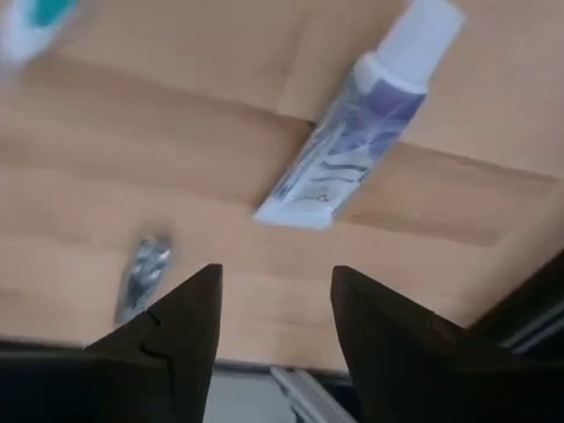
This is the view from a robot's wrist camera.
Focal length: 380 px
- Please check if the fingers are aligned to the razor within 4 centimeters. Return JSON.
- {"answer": false}
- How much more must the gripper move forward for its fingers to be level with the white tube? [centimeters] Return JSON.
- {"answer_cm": 3.7}
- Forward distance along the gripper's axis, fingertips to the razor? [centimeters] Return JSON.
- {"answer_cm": 7.1}
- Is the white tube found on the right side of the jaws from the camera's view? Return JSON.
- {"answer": true}
